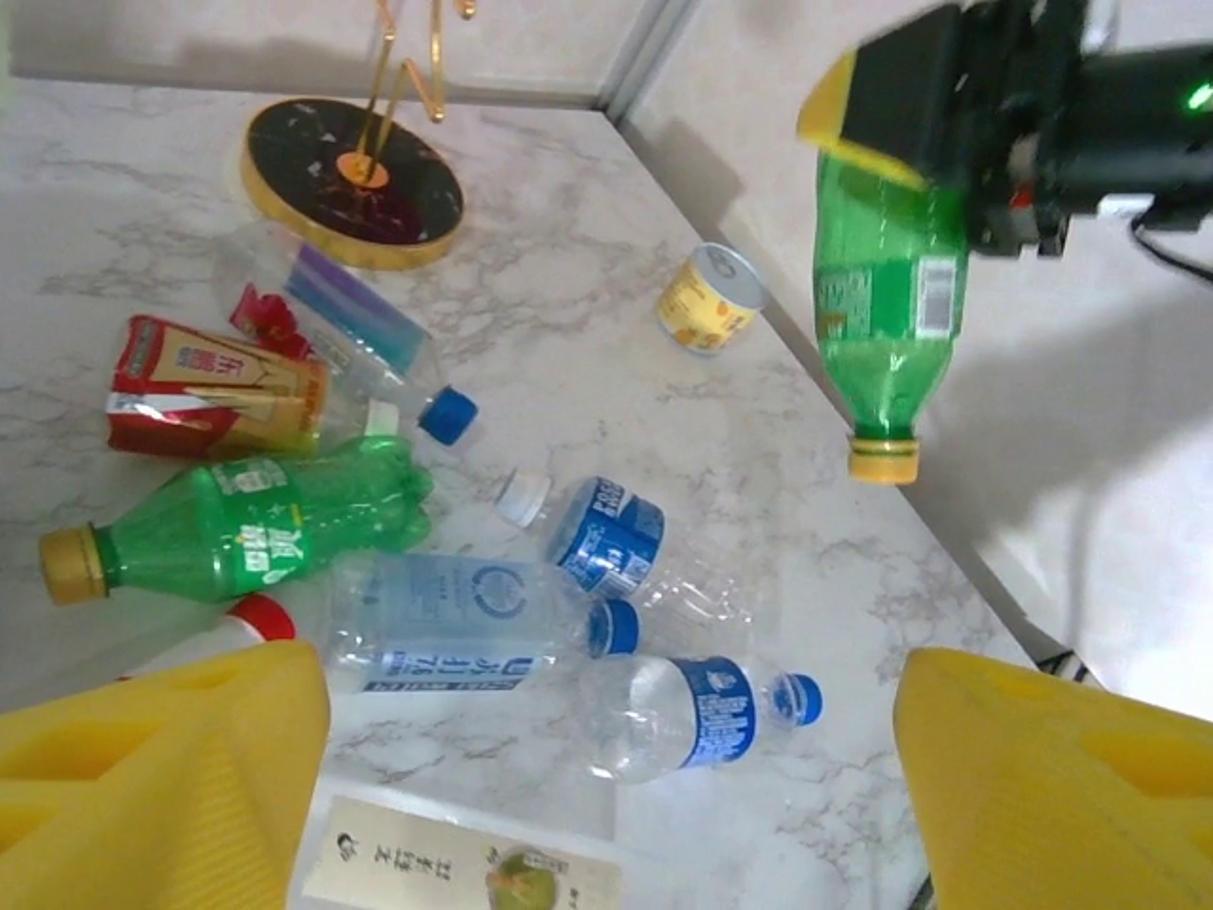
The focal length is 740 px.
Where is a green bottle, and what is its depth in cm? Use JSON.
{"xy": [234, 529], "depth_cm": 30.8}
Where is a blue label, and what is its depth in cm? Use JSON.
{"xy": [726, 715], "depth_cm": 38.0}
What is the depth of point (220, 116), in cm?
51.9
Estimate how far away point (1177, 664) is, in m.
0.614
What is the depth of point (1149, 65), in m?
0.247
